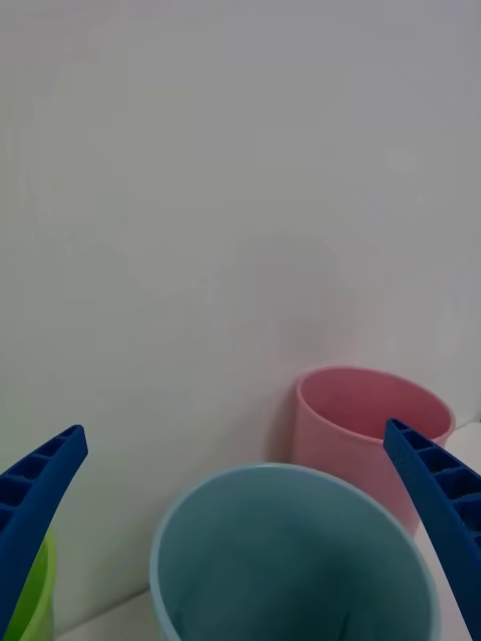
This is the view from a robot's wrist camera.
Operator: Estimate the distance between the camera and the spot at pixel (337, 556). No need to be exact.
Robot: Approx. 297 mm.
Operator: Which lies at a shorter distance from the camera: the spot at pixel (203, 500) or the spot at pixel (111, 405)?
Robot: The spot at pixel (203, 500).
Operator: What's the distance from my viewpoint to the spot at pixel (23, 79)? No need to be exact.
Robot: Approx. 247 mm.
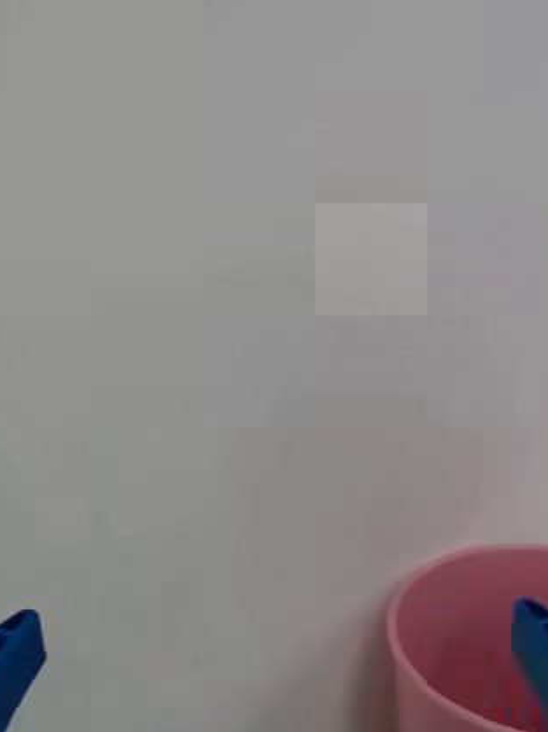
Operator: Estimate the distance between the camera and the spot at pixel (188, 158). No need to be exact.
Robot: Approx. 289 mm.
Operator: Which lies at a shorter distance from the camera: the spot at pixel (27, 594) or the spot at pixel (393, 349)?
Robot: The spot at pixel (27, 594).
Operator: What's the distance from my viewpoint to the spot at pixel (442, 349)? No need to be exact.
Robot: Approx. 377 mm.
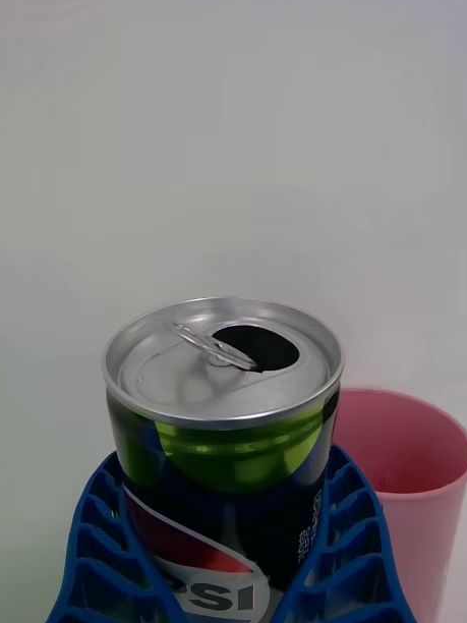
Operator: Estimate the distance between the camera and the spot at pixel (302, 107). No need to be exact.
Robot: Approx. 340 mm.
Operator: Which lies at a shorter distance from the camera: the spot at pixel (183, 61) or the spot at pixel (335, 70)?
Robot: The spot at pixel (183, 61).
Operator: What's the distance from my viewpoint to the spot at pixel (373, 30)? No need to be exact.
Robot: Approx. 358 mm.
